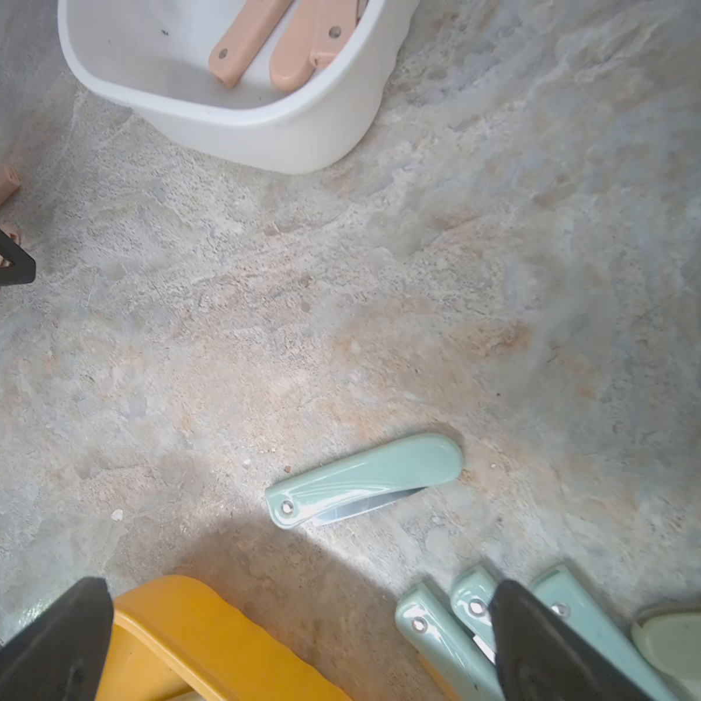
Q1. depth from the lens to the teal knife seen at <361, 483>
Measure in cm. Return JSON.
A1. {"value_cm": 19.3}

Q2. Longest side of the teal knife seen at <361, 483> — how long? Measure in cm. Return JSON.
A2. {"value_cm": 10.0}

